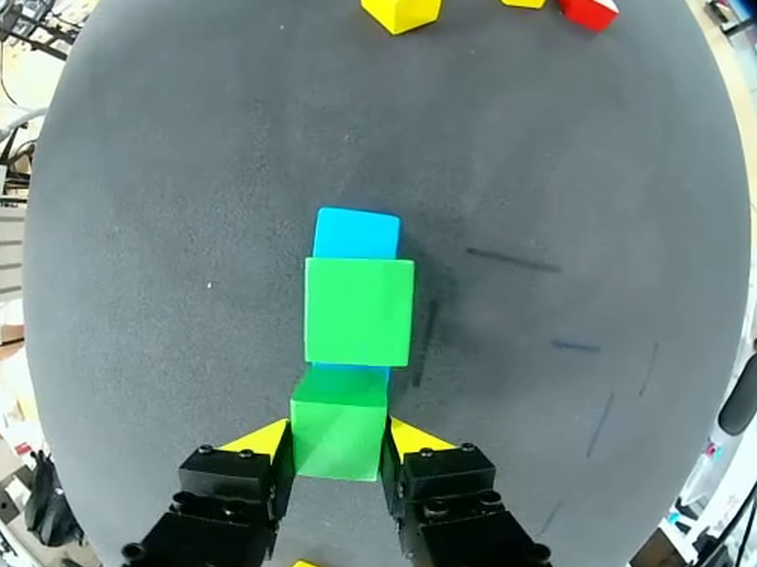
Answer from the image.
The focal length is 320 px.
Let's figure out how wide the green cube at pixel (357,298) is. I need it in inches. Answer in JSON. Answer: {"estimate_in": 1.1}
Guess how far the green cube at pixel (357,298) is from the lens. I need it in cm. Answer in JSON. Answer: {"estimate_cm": 8.4}
